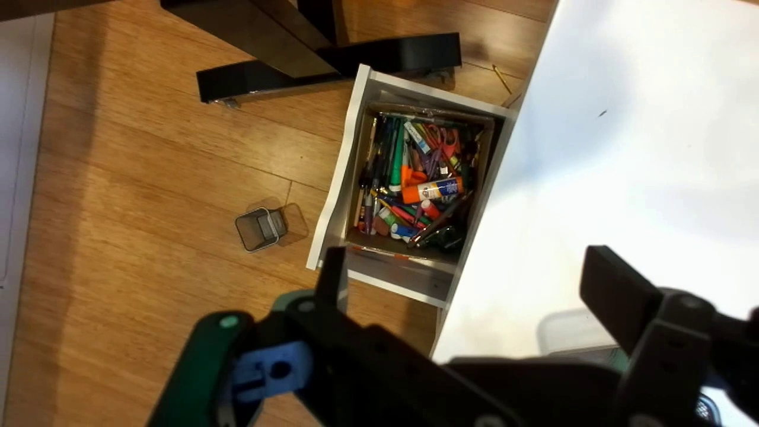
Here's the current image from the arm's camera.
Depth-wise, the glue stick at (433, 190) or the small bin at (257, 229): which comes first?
the glue stick
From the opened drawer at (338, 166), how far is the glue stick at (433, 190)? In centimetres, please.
16 cm
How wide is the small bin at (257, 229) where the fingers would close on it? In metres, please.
0.12 m
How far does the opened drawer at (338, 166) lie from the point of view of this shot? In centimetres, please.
69 cm
